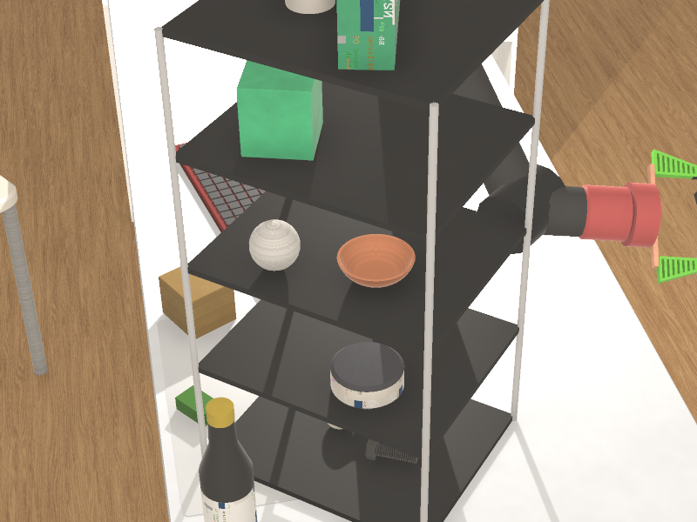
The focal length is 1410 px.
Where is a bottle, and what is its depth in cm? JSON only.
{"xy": [226, 469], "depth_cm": 152.9}
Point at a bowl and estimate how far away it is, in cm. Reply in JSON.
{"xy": [375, 259], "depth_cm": 157.3}
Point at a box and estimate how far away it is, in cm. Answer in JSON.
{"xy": [278, 113], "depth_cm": 144.1}
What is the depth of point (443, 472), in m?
1.726
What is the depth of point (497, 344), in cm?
168.9
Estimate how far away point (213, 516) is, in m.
1.569
